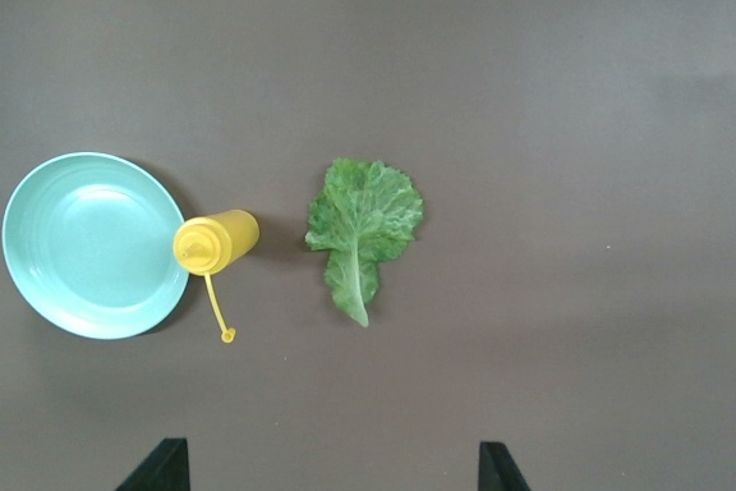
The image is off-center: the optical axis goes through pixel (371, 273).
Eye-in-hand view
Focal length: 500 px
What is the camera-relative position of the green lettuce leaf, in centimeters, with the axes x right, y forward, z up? (-0.6, 51.4, 6.3)
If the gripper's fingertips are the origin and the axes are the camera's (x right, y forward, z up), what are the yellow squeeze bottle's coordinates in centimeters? (-11.6, 22.6, 8.4)
